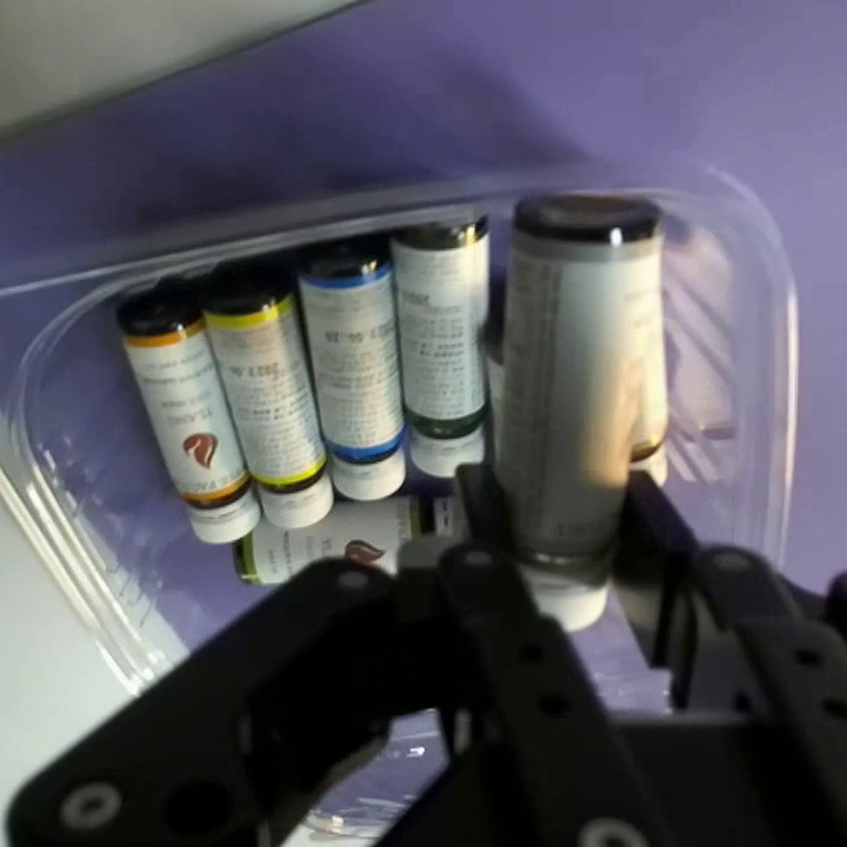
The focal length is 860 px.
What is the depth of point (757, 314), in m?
0.239
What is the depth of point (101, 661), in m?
0.345
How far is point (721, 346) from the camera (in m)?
0.245
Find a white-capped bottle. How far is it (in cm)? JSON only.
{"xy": [568, 388], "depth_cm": 14.8}
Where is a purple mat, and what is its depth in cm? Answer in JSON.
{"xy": [845, 305], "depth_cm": 24.0}
